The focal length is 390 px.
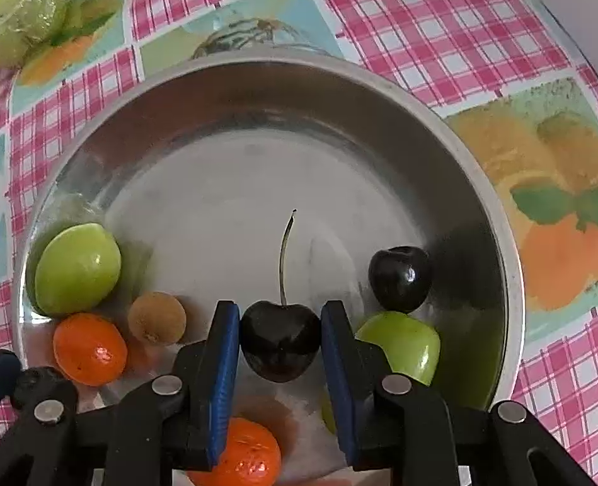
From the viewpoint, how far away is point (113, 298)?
0.622 feet

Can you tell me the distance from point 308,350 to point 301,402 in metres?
0.057

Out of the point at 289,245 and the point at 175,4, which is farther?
the point at 175,4

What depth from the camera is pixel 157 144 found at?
0.191 m

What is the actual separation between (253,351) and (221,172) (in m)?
0.101

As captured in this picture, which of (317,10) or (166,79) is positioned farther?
(317,10)

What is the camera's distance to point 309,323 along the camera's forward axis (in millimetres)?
125

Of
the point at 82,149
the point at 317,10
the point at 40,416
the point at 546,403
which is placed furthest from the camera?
the point at 317,10

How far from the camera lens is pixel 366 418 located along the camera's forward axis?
0.252 ft

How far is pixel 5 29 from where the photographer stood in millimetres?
201

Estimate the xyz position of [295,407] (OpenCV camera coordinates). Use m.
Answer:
(-0.001, 0.075, 0.166)

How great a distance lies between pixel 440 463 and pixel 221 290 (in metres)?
0.139

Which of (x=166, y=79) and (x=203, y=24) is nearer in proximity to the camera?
(x=166, y=79)

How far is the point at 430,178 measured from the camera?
0.506 feet

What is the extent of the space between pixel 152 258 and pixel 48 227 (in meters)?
0.061

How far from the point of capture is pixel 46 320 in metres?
0.175

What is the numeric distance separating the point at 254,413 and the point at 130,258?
0.102 metres

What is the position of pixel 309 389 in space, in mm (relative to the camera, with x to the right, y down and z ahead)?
(5, 66, 167)

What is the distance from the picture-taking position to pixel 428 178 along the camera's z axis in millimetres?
156

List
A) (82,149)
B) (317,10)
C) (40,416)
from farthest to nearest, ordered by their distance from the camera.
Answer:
1. (317,10)
2. (82,149)
3. (40,416)

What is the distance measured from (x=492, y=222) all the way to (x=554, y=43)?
14.3 cm

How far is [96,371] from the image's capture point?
0.158m

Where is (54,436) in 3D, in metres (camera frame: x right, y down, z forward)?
(-0.048, 0.040, 0.059)
